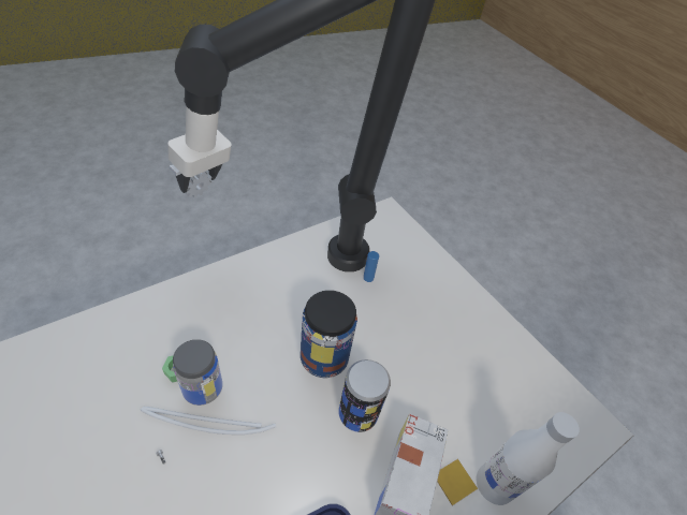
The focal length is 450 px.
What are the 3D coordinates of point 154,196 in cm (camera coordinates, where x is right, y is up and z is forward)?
(-90.3, 28.9, 214.0)

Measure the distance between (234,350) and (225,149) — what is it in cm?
34.6

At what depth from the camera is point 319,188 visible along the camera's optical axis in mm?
2305

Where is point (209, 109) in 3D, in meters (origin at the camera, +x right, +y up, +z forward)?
(-0.192, 0.213, 0.646)

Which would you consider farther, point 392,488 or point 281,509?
point 281,509

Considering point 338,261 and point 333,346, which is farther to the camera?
point 338,261

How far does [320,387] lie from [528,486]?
1.117ft

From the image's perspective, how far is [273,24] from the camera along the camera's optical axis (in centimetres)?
56.6

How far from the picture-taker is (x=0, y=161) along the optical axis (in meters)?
2.198

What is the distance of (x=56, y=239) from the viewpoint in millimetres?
1905

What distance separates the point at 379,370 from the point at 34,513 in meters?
0.503

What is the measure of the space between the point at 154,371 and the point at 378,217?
583 millimetres

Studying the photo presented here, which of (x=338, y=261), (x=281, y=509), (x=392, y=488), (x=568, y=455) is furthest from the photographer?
(x=338, y=261)

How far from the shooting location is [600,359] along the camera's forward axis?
1775mm

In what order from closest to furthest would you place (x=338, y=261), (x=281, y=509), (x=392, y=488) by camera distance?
(x=392, y=488) < (x=281, y=509) < (x=338, y=261)

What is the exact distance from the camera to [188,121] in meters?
0.670

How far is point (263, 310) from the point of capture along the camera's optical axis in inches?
33.70

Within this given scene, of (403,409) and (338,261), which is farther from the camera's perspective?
(338,261)

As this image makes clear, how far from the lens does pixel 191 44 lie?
0.567 metres

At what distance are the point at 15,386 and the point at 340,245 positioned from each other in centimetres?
60.0

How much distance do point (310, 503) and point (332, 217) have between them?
63.84 inches

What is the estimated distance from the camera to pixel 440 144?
2692 millimetres

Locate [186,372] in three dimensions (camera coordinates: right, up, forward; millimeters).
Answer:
(-226, -166, 646)
